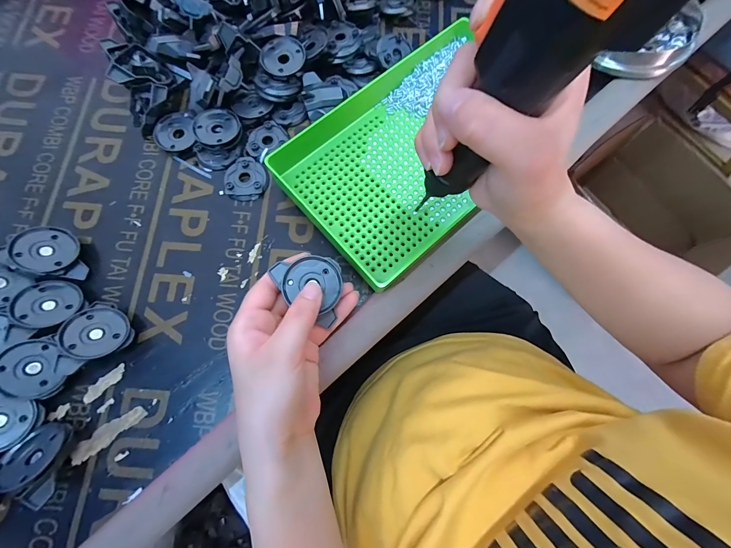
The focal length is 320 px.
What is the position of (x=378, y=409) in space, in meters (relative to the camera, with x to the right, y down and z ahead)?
(0.014, 0.144, 0.339)

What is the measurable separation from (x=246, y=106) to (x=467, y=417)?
0.362 metres

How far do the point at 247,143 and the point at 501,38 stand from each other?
25.2 cm

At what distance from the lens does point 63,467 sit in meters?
0.236

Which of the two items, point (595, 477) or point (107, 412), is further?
point (107, 412)

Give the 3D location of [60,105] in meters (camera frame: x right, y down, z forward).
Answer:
(-0.308, -0.170, 0.323)

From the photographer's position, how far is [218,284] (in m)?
0.278

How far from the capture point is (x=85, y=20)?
0.352 m

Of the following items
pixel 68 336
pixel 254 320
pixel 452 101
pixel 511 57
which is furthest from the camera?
pixel 68 336

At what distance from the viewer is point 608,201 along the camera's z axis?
1.040 metres

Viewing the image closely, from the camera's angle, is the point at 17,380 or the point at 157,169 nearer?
the point at 17,380

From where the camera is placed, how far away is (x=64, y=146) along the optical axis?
31.0 cm

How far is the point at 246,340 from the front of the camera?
20.5cm

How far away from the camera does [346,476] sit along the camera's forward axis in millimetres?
324

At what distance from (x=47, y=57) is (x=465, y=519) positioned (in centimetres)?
59.6

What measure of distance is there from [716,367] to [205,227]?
409mm

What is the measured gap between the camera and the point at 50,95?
32.7 centimetres

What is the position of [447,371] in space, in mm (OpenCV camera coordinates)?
(82, 97, 317)

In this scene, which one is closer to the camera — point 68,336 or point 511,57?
point 511,57

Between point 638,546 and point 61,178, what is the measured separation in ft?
1.649

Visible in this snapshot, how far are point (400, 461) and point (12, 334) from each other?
322mm

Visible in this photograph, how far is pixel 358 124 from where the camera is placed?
30.9cm

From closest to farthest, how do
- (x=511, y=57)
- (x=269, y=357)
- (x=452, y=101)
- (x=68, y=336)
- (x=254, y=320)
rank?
(x=511, y=57), (x=452, y=101), (x=269, y=357), (x=254, y=320), (x=68, y=336)
